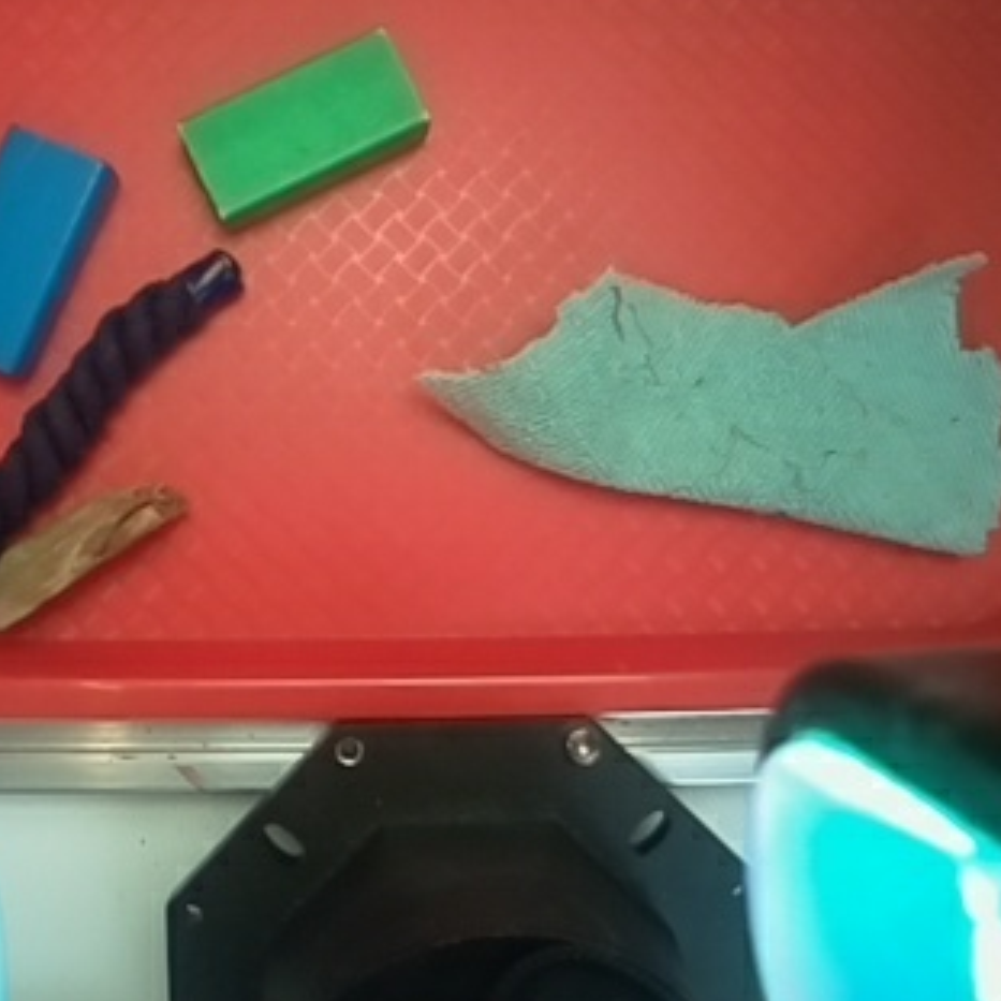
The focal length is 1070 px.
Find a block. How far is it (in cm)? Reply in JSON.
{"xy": [317, 123], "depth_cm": 28.1}
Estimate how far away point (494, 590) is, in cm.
28.4
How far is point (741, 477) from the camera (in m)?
0.284
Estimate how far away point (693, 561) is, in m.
0.286
